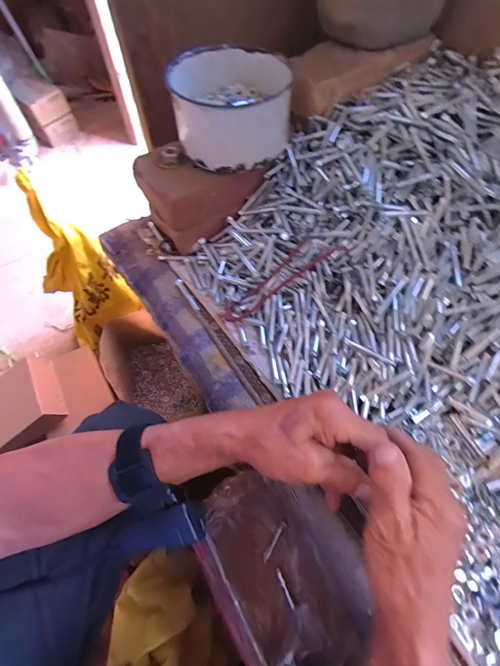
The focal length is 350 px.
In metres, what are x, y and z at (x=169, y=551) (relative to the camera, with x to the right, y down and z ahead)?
(-0.133, 0.362, 0.575)

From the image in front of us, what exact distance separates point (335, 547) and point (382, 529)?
12.7cm

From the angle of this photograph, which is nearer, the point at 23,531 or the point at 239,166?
the point at 23,531

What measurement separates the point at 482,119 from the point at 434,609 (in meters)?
0.487

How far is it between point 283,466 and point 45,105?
1.537 metres

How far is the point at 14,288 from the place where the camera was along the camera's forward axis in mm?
1033

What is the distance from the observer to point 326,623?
15.74 inches

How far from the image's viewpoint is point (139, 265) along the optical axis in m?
0.490

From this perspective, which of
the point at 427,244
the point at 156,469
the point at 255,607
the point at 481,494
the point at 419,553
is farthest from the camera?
the point at 255,607

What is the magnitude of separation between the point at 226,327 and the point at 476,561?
329 millimetres

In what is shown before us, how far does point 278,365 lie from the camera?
15.81 inches

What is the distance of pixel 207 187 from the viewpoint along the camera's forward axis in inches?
16.76

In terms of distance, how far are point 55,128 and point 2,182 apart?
28.4cm

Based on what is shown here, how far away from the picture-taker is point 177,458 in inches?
10.81

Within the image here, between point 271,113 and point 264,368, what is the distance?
0.283 m

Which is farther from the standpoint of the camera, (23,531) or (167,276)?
(167,276)

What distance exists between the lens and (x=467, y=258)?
1.338 feet

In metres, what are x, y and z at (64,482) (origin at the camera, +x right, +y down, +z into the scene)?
(-0.149, 0.120, 0.279)

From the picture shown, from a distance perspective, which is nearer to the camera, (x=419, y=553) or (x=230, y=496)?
(x=419, y=553)

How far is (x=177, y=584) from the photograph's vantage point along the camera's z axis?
0.592 metres

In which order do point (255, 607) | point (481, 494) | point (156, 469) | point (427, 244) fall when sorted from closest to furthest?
point (156, 469) → point (481, 494) → point (427, 244) → point (255, 607)

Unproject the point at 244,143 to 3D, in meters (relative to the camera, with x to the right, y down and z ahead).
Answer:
(-0.006, -0.214, 0.392)

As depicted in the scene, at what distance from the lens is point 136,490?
0.273 metres
